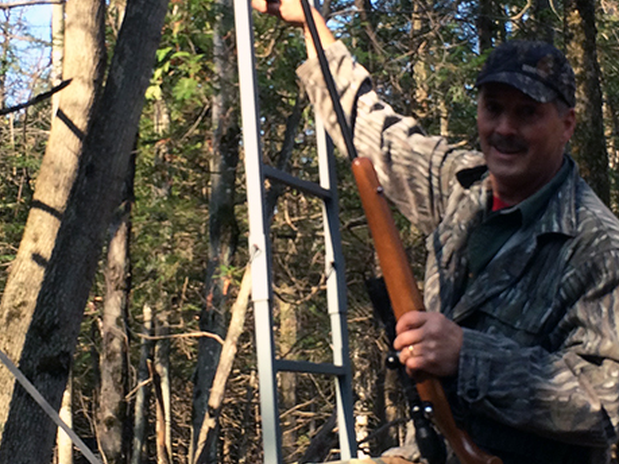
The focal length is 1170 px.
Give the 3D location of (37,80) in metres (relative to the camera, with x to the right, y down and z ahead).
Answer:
(-5.28, -2.95, 22.79)

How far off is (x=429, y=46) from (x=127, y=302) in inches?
173

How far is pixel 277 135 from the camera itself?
1309 cm

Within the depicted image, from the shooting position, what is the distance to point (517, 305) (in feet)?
8.17

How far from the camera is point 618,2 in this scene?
18085 mm

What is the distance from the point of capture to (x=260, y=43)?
11947 millimetres

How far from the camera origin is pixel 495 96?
2662 mm

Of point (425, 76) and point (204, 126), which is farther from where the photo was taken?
point (204, 126)

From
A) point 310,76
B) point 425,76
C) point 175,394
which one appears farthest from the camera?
point 175,394

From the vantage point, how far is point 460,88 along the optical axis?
1211 cm

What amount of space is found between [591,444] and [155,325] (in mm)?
17200

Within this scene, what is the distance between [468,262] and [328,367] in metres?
0.41

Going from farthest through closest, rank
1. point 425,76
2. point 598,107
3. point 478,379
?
point 425,76, point 598,107, point 478,379

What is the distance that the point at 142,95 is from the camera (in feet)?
18.8

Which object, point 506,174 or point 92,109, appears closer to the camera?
point 506,174

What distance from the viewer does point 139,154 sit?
52.3ft

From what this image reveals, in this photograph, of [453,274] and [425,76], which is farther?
[425,76]

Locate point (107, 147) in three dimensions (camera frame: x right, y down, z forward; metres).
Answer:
(-0.95, -0.40, 5.55)

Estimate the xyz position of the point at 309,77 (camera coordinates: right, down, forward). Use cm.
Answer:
(0, -42, 322)

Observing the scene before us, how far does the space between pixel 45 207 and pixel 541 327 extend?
3479 mm

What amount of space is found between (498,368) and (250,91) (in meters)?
0.83

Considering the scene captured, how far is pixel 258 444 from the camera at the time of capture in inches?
801

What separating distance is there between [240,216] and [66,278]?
10936 mm
